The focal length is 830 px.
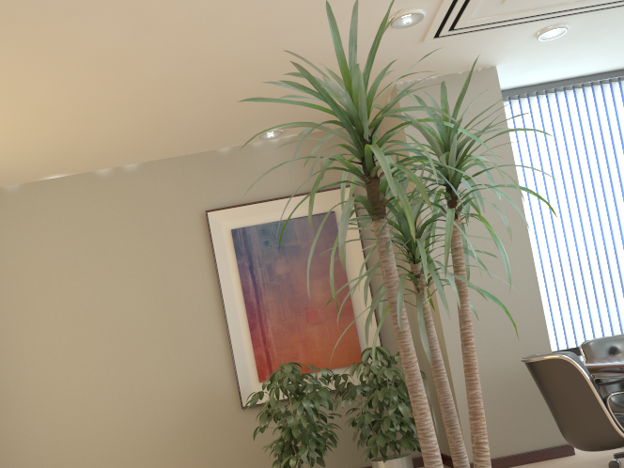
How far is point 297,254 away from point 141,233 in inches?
53.7

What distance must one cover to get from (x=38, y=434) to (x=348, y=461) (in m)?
2.68

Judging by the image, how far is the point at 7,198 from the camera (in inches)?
283

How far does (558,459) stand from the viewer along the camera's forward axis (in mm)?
6139

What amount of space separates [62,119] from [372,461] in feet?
11.2

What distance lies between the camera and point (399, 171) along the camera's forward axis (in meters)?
2.65

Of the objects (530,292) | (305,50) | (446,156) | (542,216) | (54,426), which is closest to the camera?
(446,156)

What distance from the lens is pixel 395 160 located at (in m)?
7.05

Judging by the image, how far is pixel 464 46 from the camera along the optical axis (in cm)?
613

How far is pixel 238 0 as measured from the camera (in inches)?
185

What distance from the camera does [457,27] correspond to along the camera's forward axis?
5713mm

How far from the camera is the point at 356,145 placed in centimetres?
258

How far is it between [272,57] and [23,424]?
147 inches

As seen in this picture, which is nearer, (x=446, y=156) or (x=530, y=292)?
(x=446, y=156)

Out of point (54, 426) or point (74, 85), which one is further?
point (54, 426)

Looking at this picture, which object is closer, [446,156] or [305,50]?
[446,156]

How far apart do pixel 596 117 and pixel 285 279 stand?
3.04 metres

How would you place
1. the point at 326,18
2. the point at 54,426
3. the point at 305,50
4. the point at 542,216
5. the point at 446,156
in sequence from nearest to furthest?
the point at 446,156 → the point at 326,18 → the point at 305,50 → the point at 54,426 → the point at 542,216

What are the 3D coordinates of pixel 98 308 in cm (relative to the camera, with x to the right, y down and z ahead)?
(-184, 64, 707)

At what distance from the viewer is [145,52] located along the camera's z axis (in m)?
5.11

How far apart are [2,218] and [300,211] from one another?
2572mm

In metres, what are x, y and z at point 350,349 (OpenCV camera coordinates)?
(0.33, 0.99, 7.12)

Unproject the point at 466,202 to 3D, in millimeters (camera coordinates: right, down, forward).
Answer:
(460, -90, 2527)
